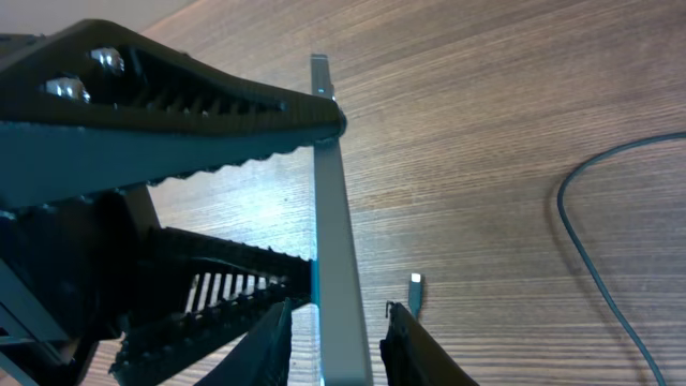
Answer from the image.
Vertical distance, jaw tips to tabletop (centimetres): 23.8
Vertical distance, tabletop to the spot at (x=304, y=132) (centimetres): 25.4
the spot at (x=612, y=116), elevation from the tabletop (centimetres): 0.0
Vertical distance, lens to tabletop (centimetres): 32.9
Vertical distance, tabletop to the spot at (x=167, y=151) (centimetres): 27.8
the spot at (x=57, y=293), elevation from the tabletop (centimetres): 27.3
